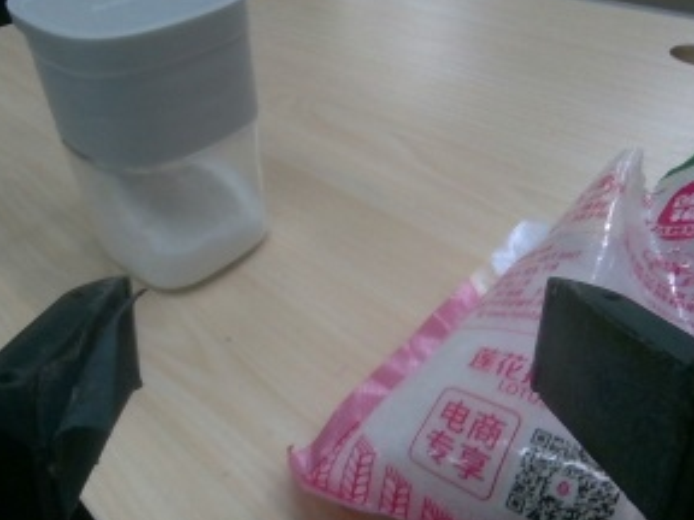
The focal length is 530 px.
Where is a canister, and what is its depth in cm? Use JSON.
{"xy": [143, 123], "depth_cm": 17.9}
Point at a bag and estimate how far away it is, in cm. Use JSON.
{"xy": [454, 400], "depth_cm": 14.8}
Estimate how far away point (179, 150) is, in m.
0.190
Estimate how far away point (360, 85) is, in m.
0.395
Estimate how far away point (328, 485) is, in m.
0.156
